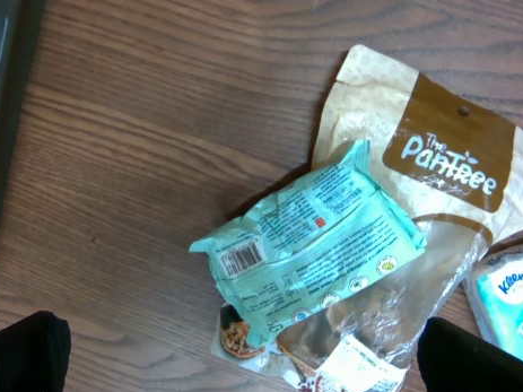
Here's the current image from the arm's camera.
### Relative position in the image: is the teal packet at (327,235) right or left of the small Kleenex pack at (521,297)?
left

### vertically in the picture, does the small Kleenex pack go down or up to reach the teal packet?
up

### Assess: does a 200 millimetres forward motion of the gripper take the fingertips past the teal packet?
yes

